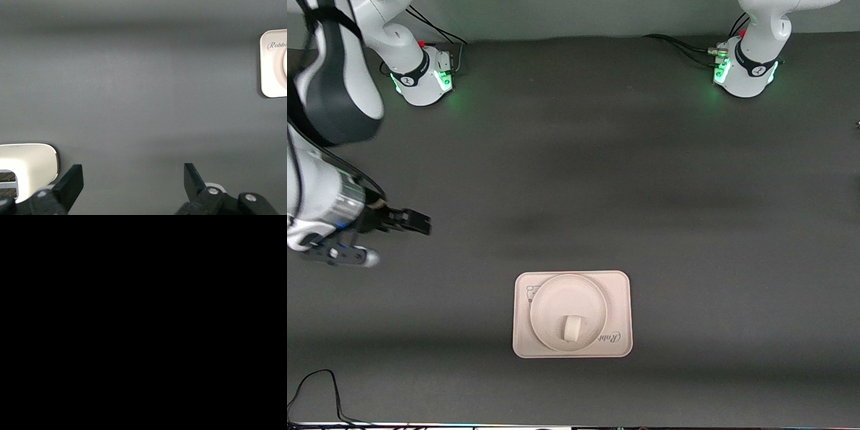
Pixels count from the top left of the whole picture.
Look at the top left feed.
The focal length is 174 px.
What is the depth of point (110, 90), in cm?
57.8
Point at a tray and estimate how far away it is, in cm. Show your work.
Pixel: (272, 72)
Edges: (273, 30), (273, 97)
Apparent size = 97 - 30 = 67 px
True size ≈ 22.5 cm
Distance = focal length · true size / apparent size = 174 · 22.5 / 67 = 58.4 cm
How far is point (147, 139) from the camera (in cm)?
59.1
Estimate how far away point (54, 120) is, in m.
0.581
